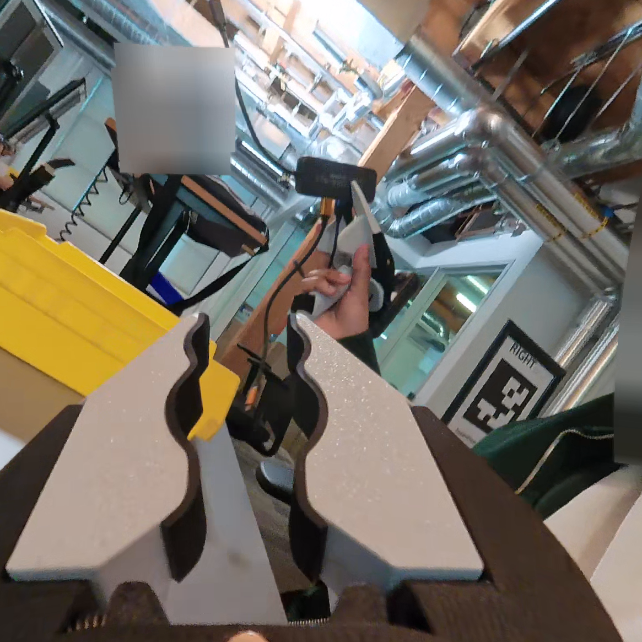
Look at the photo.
How far off is the yellow bin @ (47, 305) from whoever took this picture?
(A) 15 inches
(B) 8 inches
Answer:
A
Would you say the orange-tipped plug @ (325, 209) or the point at (405, 595) is farther from the camera?
(A) the point at (405, 595)
(B) the orange-tipped plug @ (325, 209)
Answer:
B
What is the distance between the camera and the black USB hub @ (336, 176)?
(A) 20 inches
(B) 5 inches
(C) 10 inches
Answer:
A
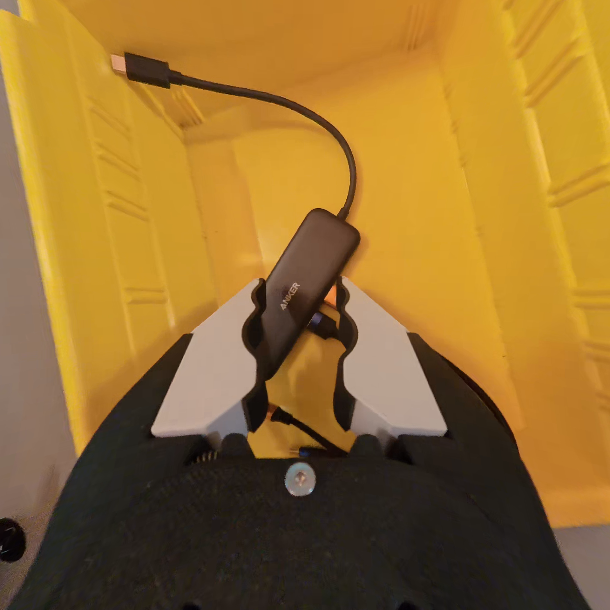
How far off is the yellow bin @ (495, 165) from whoever took this picture?
(A) 11 inches
(B) 6 inches
Answer:
B
Would you say the point at (543, 186) or the point at (293, 115) is farther from the camera?
(A) the point at (543, 186)
(B) the point at (293, 115)
Answer:
B
What is the distance between the camera and the dark grey hub @ (307, 287)?
(A) 7 inches
(B) 14 inches
Answer:
A
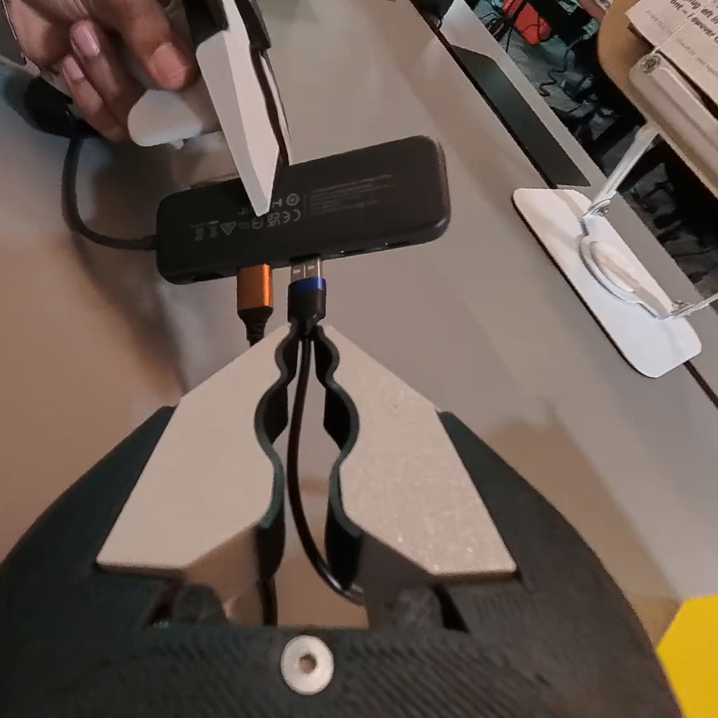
How far off is the point at (559, 79) from whoever took this picture?
(A) 259 inches
(B) 128 inches
Answer:
B
Would you say the grey table @ (504, 381) or the orange plug @ (253, 290) is farther from the camera?
(A) the orange plug
(B) the grey table
Answer:
B
What is the distance between the camera and the hub @ (353, 192)?
(A) 6 inches
(B) 11 inches
Answer:
A
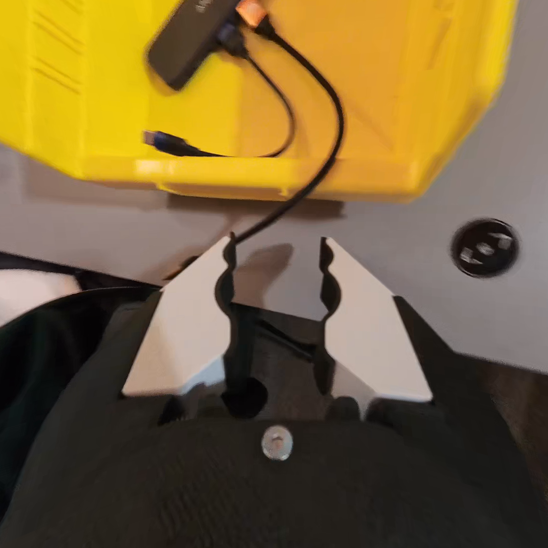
How far off is the point at (60, 203) from whoever took this picture?
(A) 20 inches
(B) 10 inches
Answer:
B
What is the distance between the camera and the point at (93, 367)?
Answer:
3 inches.
